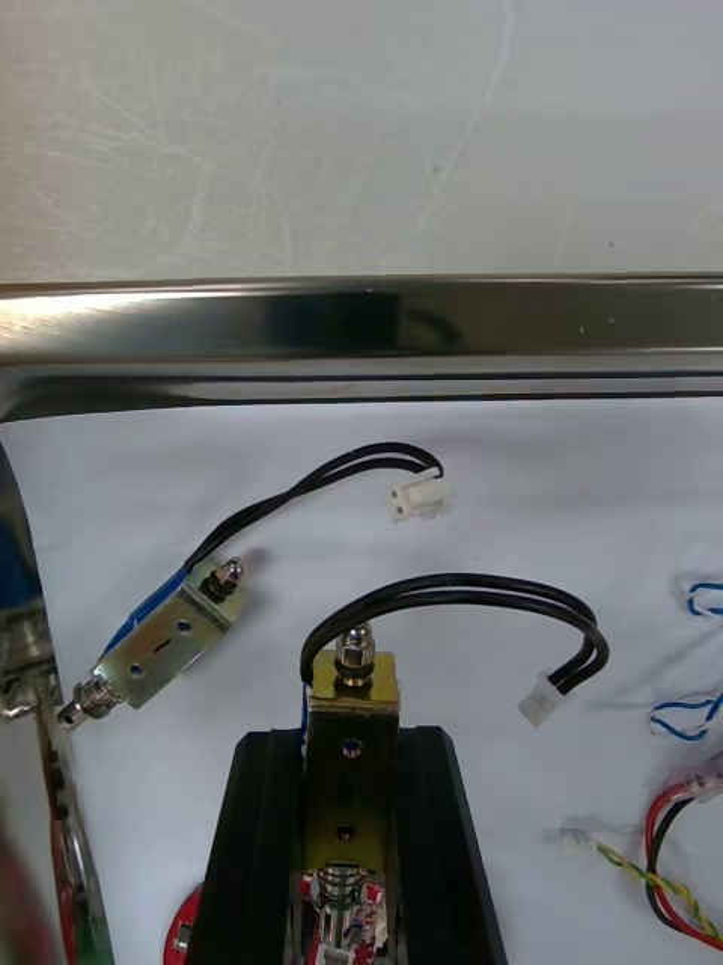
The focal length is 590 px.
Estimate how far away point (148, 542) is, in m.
0.126
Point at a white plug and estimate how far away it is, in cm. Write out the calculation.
Position in the image: (428, 493)
Endpoints: (389, 509), (451, 485)
Size in the image = sqrt((451 - 389)^2 + (509 - 485)^2) = 66 px
Physical size: about 1.4 cm
Distance from the camera = focal length * physical size / size in the image = 590 * 1.4 / 66 = 12.5 cm
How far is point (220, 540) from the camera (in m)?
0.125
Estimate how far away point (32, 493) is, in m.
0.121
